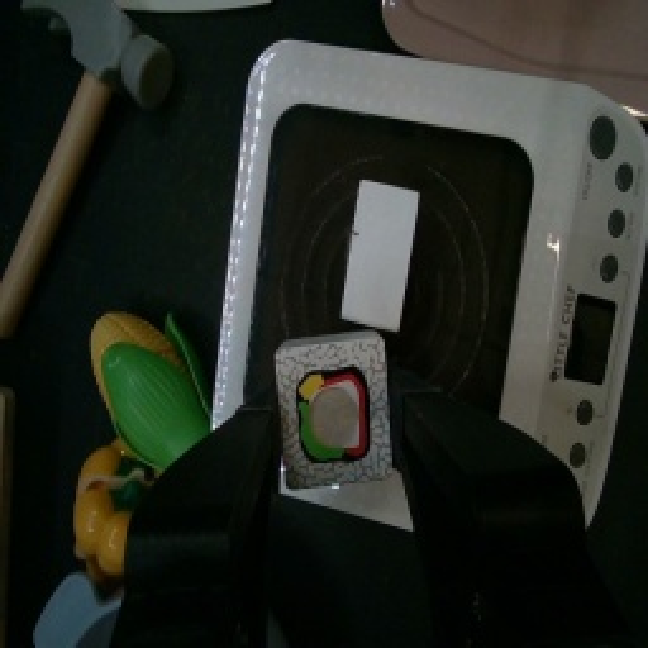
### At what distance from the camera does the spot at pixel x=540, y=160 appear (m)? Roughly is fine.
0.17 m.

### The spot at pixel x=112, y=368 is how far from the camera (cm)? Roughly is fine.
The camera is 18 cm from the spot at pixel x=112, y=368.

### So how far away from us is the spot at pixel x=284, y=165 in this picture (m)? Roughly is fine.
The camera is 0.18 m from the spot at pixel x=284, y=165.

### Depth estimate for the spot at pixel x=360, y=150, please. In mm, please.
It's 177 mm away.

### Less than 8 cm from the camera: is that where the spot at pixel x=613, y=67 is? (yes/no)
no

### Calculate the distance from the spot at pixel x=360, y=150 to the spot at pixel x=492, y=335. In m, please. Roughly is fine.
Straight line: 0.08 m.

